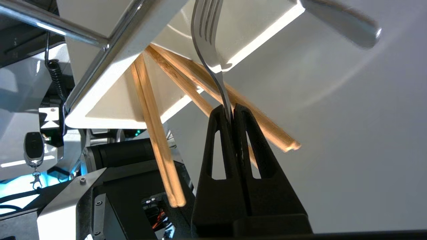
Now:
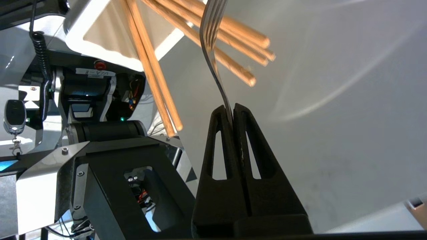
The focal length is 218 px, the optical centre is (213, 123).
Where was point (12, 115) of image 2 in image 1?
[31, 149]
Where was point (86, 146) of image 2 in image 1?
[103, 174]
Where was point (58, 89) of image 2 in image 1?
hidden
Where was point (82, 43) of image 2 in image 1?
[84, 119]
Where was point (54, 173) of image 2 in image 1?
[74, 205]
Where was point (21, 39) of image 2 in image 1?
[38, 67]
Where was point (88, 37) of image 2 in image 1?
[91, 114]
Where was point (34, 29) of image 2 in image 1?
[49, 58]
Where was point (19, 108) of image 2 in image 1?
[37, 140]
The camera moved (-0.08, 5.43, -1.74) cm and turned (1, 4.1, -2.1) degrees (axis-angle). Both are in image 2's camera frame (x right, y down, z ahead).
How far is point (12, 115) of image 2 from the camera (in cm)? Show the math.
Same point in image 1: (31, 149)
Lens distortion: small
With the camera's turn undone = (31, 149) rotated by (-1, -4.1, 2.1) degrees = (1, 147)
Shift in y = 147 - 115 = 32 px
Pixels from centre = 147 - 123 = 24 px
Depth = (focal length * move down - pixels from centre * move ahead) / shift = (218 * 5.43 - 24 * (-1.74)) / 32 = (1183.74 - (-41.76)) / 32 = 1225.5 / 32 = 38.3 cm
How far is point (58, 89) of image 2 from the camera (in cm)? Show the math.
Same point in image 1: hidden, so can't triangulate
Depth by eye ~ 68.0 cm
